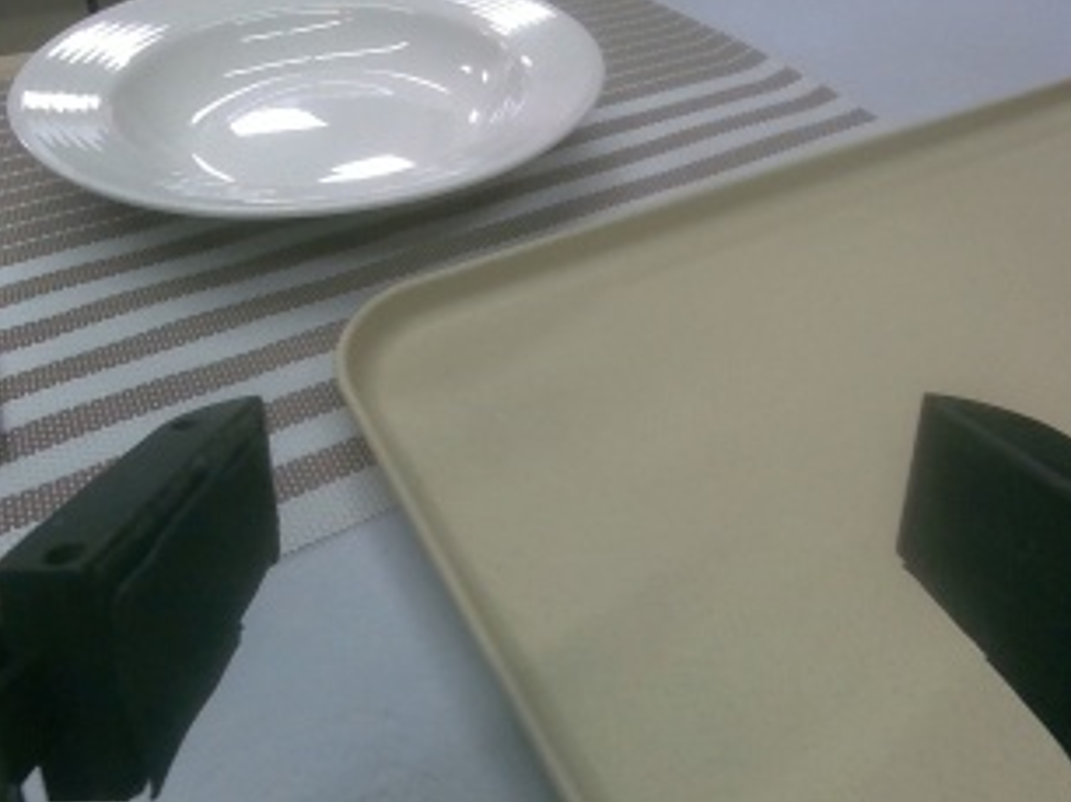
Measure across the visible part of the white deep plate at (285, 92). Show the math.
Actual span ~ 20.4 cm
Edges: (8, 108), (599, 75)
Span in pixels = sqrt((599 - 8)**2 + (108 - 75)**2) = 592 px
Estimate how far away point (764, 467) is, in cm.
19.6
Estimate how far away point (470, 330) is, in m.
0.23
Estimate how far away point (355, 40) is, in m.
0.34
